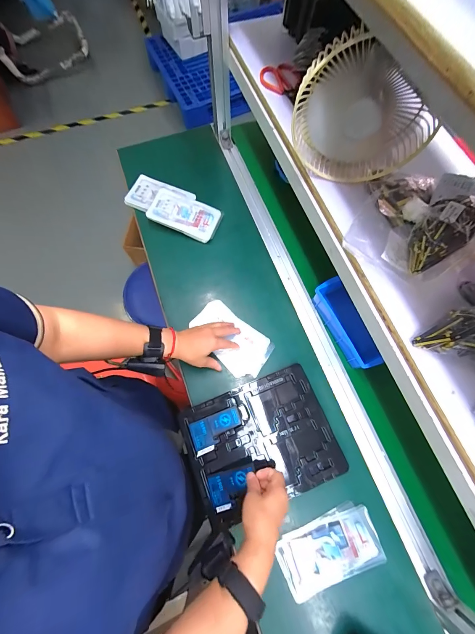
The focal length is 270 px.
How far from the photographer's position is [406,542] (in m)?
0.510

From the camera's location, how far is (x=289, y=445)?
0.529 m

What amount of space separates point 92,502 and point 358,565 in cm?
51.9

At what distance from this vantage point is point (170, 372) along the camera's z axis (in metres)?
1.059

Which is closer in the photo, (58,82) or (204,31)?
(204,31)

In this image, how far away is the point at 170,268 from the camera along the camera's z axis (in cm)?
70.7

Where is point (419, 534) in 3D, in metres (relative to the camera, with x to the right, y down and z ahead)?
(0.344, 0.410, 0.511)

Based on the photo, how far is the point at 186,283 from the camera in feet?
2.297

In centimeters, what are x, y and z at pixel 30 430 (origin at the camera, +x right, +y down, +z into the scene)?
(-15.7, 8.6, 20.6)

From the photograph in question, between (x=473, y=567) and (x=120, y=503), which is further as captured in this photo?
(x=473, y=567)

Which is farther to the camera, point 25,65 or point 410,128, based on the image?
point 25,65

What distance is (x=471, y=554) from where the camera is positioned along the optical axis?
0.481m

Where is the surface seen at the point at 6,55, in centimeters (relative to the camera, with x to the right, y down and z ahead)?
(-148.4, -167.5, 173.5)

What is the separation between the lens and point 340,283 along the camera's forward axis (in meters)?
0.581

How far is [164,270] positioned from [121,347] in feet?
1.049

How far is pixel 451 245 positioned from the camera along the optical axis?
374 millimetres

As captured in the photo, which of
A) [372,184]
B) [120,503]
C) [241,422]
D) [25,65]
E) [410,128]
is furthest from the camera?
[25,65]

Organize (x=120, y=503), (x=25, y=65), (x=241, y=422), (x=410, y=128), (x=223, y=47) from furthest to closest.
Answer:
(x=25, y=65)
(x=223, y=47)
(x=241, y=422)
(x=410, y=128)
(x=120, y=503)

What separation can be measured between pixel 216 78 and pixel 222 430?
2.717 feet

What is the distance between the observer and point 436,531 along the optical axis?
1.722 feet

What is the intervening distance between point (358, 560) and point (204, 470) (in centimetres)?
31.7

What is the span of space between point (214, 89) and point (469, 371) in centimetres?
83.1

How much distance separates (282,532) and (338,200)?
0.623 m
